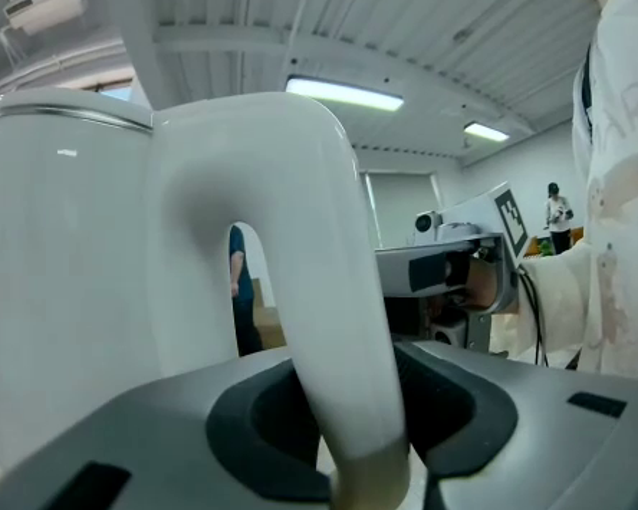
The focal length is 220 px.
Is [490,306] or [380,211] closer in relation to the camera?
[490,306]

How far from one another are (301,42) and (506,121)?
3.50 meters

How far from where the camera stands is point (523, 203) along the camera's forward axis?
3.23 metres

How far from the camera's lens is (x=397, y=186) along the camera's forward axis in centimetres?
406.8

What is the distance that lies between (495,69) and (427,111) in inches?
43.52

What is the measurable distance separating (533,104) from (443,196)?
106.82 inches

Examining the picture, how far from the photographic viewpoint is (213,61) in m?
1.44

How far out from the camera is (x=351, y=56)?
1456 millimetres

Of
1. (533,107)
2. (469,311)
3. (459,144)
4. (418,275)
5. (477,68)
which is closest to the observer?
(418,275)

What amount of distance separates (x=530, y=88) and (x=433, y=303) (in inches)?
156.77

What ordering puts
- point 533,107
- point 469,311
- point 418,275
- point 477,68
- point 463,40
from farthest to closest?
point 533,107
point 477,68
point 463,40
point 469,311
point 418,275

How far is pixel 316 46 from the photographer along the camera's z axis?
4.380ft

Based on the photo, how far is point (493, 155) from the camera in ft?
11.76

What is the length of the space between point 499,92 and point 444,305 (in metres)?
3.74

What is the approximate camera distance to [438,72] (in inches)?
67.79

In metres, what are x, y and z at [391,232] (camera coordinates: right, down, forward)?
(1.399, -0.434, 4.013)

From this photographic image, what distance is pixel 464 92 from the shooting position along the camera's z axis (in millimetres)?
1921

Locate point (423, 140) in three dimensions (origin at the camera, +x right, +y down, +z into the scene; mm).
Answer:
(1922, -2148, 3407)

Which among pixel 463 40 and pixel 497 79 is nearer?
pixel 463 40

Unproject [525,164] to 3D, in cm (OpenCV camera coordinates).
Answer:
(418.6, -177.8, 301.2)

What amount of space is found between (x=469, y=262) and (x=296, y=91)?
2079 millimetres

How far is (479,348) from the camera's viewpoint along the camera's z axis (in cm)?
15.0

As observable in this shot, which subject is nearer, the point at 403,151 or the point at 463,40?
the point at 463,40
